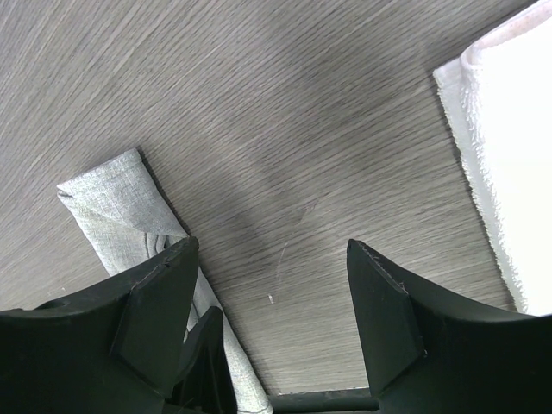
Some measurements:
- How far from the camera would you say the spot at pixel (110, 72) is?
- 21.9 cm
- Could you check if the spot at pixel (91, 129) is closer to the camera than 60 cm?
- yes
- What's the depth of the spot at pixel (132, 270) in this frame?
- 10.3 cm
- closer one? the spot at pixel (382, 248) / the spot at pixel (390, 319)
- the spot at pixel (390, 319)
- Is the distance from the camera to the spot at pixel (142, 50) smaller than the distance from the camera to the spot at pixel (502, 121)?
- no
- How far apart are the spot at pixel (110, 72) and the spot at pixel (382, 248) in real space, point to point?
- 20.6 cm
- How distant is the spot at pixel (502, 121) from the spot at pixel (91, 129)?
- 25.3 cm
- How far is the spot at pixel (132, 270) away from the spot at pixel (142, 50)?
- 15.7 cm
